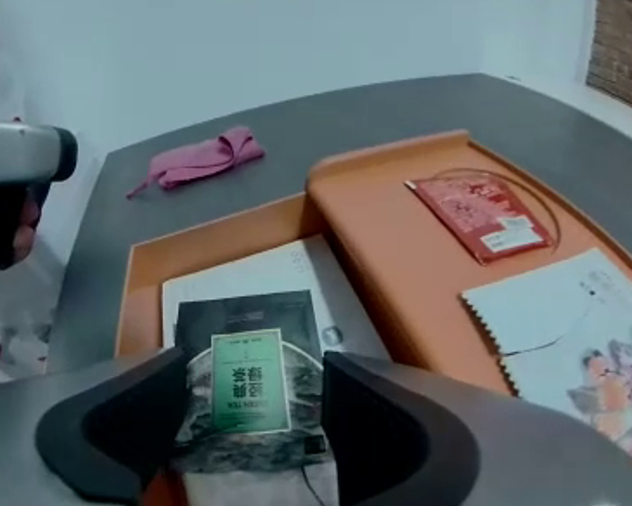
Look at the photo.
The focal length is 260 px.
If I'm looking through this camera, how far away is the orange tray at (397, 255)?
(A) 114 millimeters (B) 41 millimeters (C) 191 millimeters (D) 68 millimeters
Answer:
A
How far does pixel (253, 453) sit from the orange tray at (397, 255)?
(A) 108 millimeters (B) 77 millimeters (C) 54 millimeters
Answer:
A
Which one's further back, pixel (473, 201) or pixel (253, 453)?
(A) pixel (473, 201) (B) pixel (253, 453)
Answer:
A
